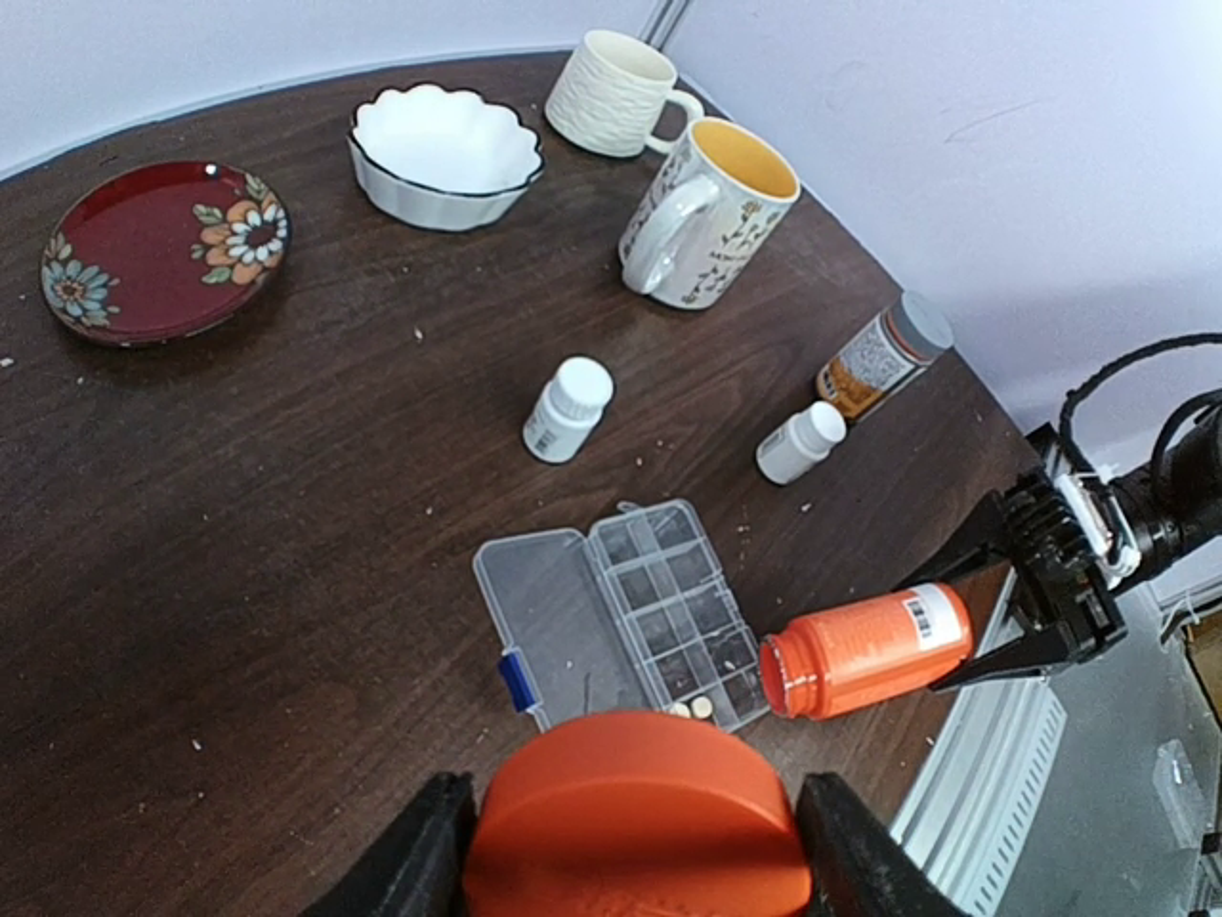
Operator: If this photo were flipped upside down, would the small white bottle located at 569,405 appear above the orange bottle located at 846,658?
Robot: no
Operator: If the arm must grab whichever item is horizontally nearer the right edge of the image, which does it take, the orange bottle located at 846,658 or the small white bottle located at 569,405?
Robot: the orange bottle
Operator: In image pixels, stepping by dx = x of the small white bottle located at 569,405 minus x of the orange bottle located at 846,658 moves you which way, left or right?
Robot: left
